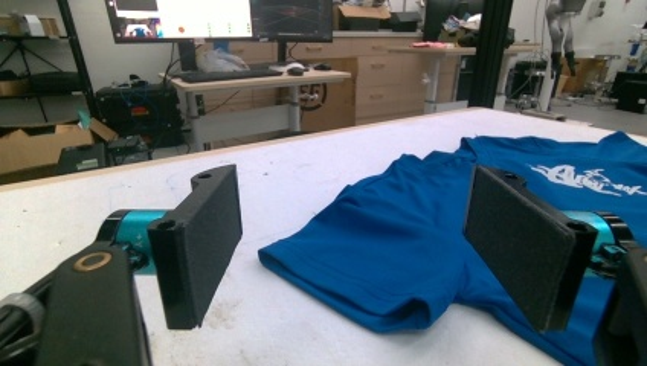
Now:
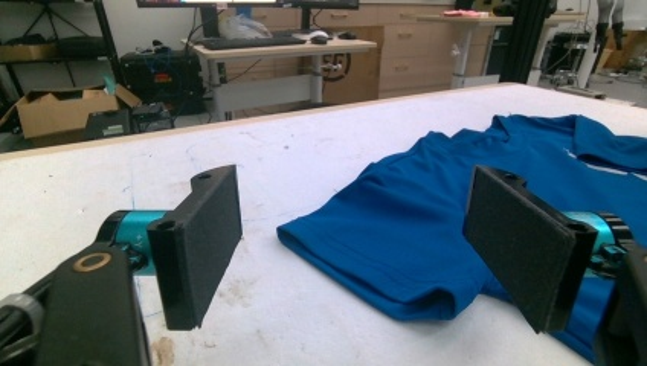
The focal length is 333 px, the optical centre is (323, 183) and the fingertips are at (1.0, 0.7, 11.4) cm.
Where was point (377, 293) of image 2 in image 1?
[357, 308]
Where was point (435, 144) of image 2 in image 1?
[408, 165]
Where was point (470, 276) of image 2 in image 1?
[444, 286]
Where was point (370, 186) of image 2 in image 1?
[347, 207]
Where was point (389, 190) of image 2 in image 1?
[365, 211]
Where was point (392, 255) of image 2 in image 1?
[371, 271]
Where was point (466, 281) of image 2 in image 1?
[439, 291]
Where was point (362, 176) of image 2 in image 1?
[339, 197]
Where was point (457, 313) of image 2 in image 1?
[431, 322]
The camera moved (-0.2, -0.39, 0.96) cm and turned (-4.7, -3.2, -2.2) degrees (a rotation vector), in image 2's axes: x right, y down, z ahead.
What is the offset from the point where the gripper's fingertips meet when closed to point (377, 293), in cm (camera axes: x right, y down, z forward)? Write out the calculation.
Match in image 1: (357, 308)
Lens distortion: small
With the camera's turn undone = (357, 308) rotated by (4.7, 3.2, 2.2) degrees = (371, 280)
Shift in y = 280 − 293 = -13 px
Pixels from centre = 280 − 183 = 97 px
Depth = (focal length × move down − pixels from centre × move ahead) ÷ shift = (333 × (-0.39) − 97 × 0.96) ÷ (-13) = (-129.87 − 93.12) ÷ (-13) = -222.99 ÷ (-13) = 17.2 cm
Right of the camera = (x − centre x) × depth ÷ focal length = (377 − 323) × 17.2 ÷ 333 = 2.8 cm
Down from the camera = (y − centre y) × depth ÷ focal length = (293 − 183) × 17.2 ÷ 333 = 5.7 cm
Offset = (right, down, depth) − fingertips = (2.8, 5.7, 17.2) − (1.0, 0.7, 11.4) = (1.8, 5.0, 5.8) cm
Is that point where the fingertips would close? no
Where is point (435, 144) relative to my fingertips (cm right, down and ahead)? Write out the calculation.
Match in image 1: (408, 165)
Lens distortion: small
With the camera's turn undone = (408, 165) rotated by (4.7, 3.2, 2.2) degrees = (430, 141)
Shift in x = 430 − 435 = -5 px, too small to triangulate
Depth ≈ 32.4 cm
Right of the camera = (x − centre x) × depth ÷ focal length = (435 − 323) × 32.4 ÷ 333 = 10.9 cm
Down from the camera = (y − centre y) × depth ÷ focal length = (144 − 183) × 32.4 ÷ 333 = -3.8 cm
Offset = (right, down, depth) − fingertips = (10.9, -3.8, 32.4) − (1.0, 0.7, 11.4) = (9.9, -4.5, 21.0) cm
Is that point where the fingertips would close? no
